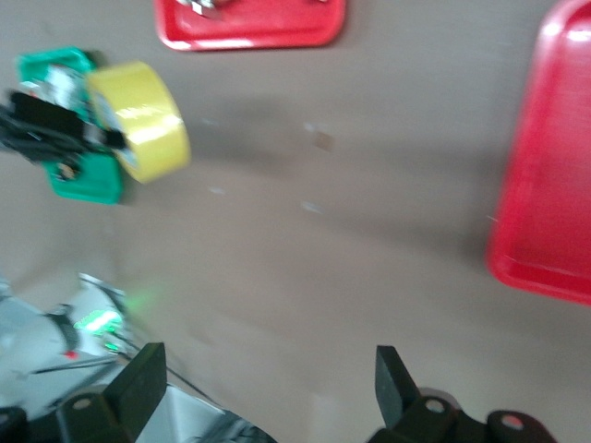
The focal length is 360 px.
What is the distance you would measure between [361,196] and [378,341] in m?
0.266

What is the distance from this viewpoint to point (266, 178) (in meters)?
0.627

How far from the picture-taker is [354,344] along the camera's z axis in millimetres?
655

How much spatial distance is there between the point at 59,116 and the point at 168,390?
884 millimetres

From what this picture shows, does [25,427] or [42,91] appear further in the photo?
[42,91]

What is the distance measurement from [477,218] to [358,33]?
29.5 cm

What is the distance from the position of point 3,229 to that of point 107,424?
1522 mm

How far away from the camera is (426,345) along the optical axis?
58.3 centimetres

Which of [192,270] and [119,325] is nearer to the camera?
[192,270]

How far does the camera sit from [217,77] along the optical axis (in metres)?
0.606

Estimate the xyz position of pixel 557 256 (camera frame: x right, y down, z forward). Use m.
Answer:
(0.327, 0.042, 0.446)

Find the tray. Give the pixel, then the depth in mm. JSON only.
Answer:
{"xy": [546, 185], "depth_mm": 428}

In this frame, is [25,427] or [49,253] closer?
[25,427]

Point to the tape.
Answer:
(147, 120)

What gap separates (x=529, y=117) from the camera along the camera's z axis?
0.389 metres

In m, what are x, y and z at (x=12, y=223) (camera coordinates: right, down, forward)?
(-0.966, 0.003, 1.197)

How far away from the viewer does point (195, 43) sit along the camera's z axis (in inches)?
22.77

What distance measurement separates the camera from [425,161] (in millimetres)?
490

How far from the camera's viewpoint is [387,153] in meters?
0.511
